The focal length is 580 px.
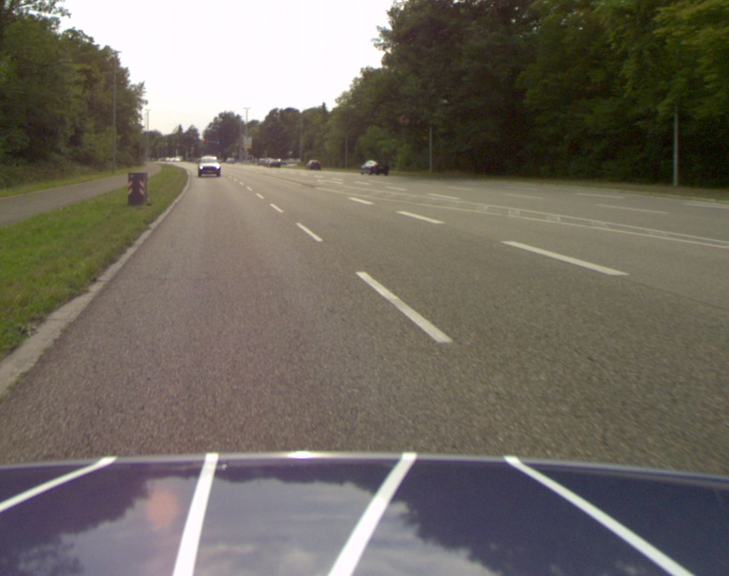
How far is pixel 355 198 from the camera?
24046 mm

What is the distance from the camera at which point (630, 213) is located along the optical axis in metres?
19.5

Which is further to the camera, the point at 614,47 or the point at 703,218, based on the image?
the point at 614,47

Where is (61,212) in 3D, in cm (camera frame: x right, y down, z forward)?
(-883, -200, 1557)

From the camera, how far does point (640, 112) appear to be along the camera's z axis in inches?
1385

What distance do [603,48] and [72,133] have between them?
33.5 metres

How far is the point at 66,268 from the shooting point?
7.97 meters

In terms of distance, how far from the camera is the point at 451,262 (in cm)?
1009

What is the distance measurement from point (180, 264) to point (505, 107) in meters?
45.5

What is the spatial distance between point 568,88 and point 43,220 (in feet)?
119

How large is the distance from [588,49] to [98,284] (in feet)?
130

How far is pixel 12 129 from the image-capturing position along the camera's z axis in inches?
948

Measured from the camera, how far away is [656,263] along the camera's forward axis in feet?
34.8

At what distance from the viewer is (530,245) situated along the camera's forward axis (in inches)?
477

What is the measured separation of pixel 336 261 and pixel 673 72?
28032mm

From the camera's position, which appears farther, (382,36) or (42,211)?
(382,36)

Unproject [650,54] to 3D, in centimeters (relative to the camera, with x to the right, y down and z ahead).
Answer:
(1354, -1157, 3134)

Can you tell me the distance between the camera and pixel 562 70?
42829 mm

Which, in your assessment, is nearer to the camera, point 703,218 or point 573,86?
point 703,218

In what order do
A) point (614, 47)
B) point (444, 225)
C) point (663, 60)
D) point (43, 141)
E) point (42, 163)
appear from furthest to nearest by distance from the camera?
1. point (614, 47)
2. point (663, 60)
3. point (43, 141)
4. point (42, 163)
5. point (444, 225)

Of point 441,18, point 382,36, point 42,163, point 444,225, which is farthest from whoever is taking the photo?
point 382,36

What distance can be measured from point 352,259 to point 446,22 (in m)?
41.0

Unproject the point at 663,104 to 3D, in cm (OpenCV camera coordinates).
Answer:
(1394, -911, 3168)
